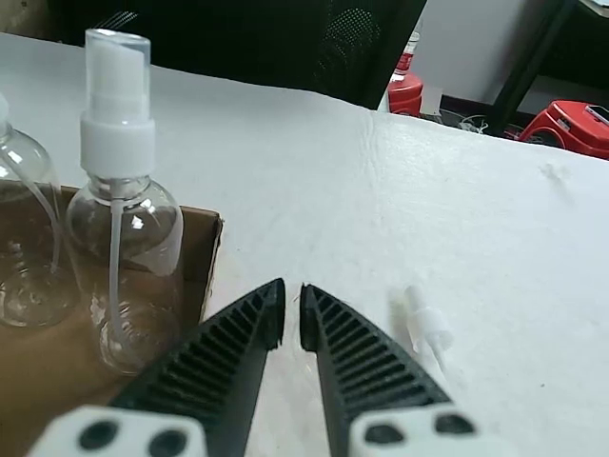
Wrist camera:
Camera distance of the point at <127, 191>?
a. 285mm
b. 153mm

b

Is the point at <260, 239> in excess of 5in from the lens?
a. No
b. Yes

b

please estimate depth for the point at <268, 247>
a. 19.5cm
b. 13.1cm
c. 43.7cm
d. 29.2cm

d

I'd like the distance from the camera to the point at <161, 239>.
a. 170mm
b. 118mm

a

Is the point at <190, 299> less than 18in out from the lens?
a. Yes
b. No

a

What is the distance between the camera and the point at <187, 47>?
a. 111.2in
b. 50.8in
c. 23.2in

c

